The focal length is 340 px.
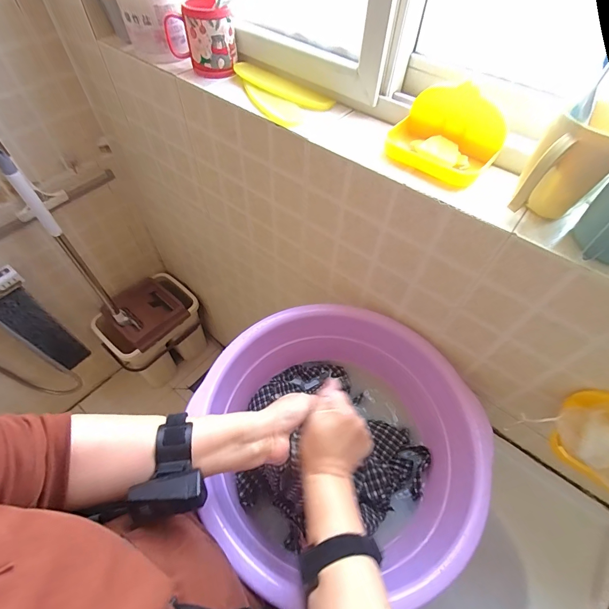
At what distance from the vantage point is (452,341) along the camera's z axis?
1.855ft

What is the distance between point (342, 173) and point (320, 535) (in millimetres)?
442

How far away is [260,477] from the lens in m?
0.545

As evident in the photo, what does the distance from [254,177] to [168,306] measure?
762 millimetres

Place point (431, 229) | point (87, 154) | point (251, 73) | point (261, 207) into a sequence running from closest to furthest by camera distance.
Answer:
point (431, 229), point (251, 73), point (261, 207), point (87, 154)

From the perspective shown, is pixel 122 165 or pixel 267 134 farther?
pixel 122 165

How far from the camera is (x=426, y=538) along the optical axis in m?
0.469

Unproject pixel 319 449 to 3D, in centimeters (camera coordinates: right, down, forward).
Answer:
(1.7, 17.1, 40.1)

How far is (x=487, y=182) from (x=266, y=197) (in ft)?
1.232

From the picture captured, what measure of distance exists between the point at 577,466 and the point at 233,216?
74.0cm

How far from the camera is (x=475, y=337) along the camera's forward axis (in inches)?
20.61

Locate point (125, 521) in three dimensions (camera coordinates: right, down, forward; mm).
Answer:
(-185, 223, 350)

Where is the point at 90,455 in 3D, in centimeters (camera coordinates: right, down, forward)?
(-21.1, 14.9, 33.4)

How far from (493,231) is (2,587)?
51.6 cm

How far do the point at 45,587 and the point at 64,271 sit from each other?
102.0 cm

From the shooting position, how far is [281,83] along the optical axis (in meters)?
0.580

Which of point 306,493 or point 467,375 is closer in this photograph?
point 306,493

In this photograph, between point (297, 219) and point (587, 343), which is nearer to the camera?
point (587, 343)

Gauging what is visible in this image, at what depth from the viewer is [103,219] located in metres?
1.037

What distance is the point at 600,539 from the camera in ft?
1.833

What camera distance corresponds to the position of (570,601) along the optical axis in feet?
1.701

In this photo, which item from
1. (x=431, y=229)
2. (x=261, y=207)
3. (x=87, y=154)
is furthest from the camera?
(x=87, y=154)

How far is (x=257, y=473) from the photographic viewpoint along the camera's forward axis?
544 mm
